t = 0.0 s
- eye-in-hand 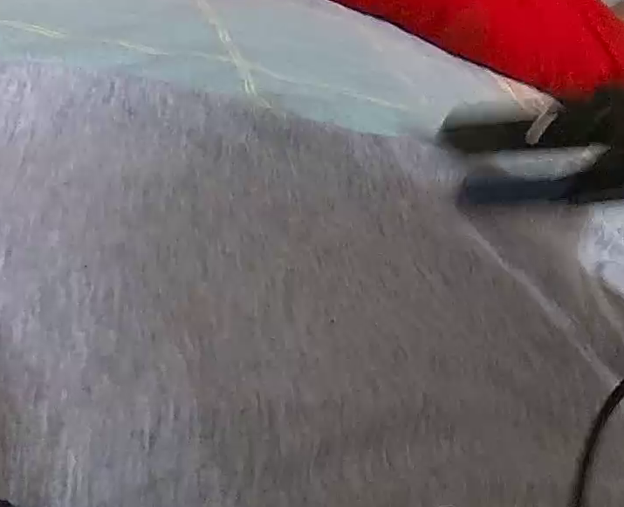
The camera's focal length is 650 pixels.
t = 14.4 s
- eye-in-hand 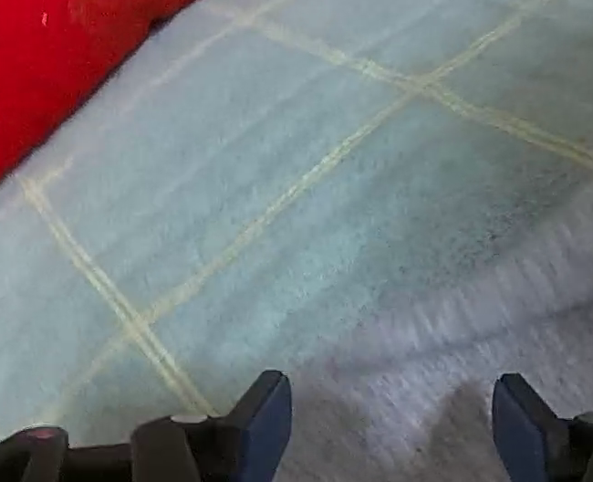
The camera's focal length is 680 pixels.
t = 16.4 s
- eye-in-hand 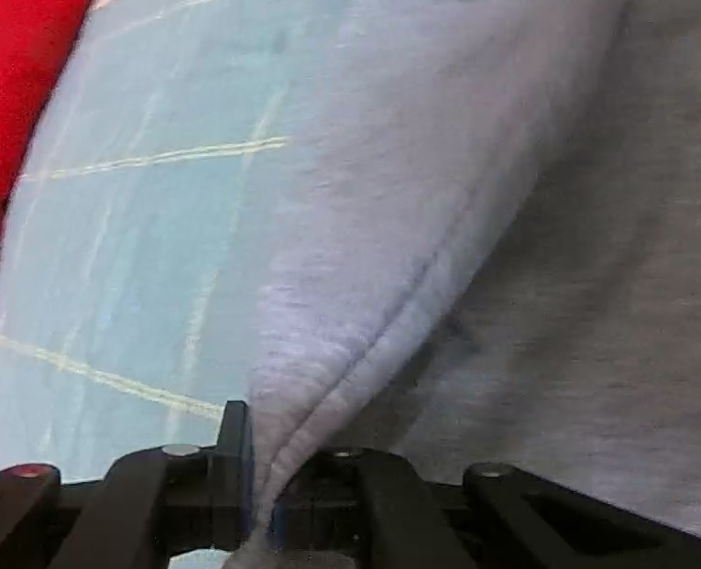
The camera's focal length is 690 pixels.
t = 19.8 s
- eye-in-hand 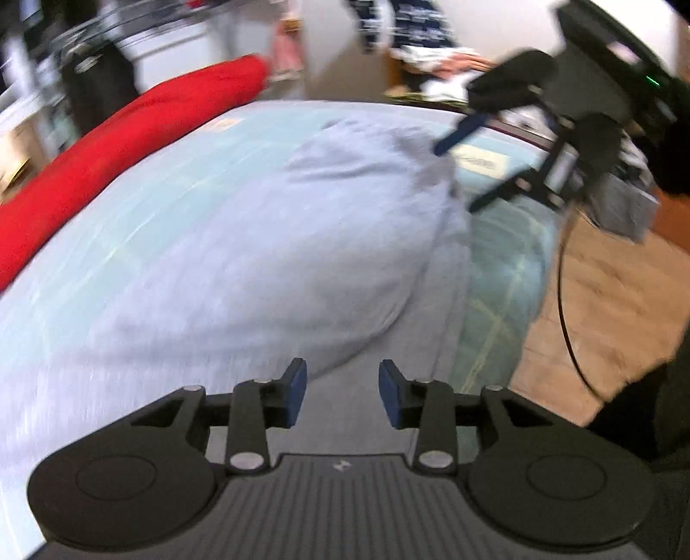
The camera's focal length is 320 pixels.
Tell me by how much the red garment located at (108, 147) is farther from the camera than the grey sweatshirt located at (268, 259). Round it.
26 centimeters.
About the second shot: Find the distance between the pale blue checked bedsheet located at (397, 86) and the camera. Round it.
30 centimeters.
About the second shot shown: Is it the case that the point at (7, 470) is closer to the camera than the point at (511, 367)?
Yes.
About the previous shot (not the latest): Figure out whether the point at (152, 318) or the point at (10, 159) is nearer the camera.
The point at (152, 318).
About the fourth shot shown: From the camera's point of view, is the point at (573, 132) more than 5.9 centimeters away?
Yes.
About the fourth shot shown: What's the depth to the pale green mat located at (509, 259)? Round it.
26 centimeters.
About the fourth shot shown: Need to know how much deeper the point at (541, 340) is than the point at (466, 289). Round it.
60 centimeters.
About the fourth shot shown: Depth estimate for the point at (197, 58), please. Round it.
187 centimeters.
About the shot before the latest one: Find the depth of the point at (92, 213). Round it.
50 centimeters.
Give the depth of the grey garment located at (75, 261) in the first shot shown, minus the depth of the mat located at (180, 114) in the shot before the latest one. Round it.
-28 centimeters.
